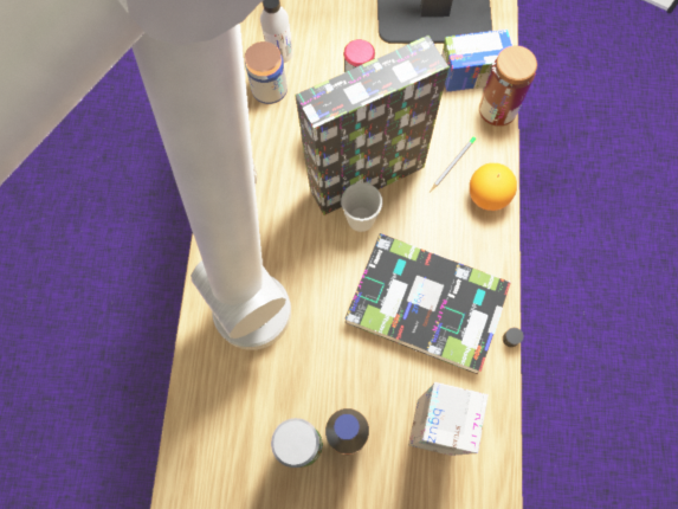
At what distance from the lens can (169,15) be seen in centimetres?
33.5

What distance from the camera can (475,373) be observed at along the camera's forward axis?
989mm

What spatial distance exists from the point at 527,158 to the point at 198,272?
123.6 centimetres

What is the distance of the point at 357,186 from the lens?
1.023m

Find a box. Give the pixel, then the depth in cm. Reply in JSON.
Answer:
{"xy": [370, 121], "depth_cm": 86.3}

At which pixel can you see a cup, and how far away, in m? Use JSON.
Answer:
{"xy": [361, 206], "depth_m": 1.081}

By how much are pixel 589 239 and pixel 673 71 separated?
2.098ft

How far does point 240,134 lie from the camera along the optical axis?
1.661 ft

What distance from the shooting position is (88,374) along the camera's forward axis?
1627 millimetres

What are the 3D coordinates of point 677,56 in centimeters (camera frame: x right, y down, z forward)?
(105.4, -61.6, 190.8)

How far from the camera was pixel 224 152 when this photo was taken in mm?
505

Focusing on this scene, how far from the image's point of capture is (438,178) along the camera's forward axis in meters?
1.097

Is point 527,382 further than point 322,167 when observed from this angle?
Yes

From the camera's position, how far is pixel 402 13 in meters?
1.206

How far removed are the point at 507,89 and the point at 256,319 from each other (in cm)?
55.6

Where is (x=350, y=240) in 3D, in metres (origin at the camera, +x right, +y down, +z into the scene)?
(0.021, -0.023, 1.068)

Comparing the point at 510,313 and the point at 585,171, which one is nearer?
the point at 510,313

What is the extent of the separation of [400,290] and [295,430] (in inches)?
11.41

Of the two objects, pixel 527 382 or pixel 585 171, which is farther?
pixel 585 171
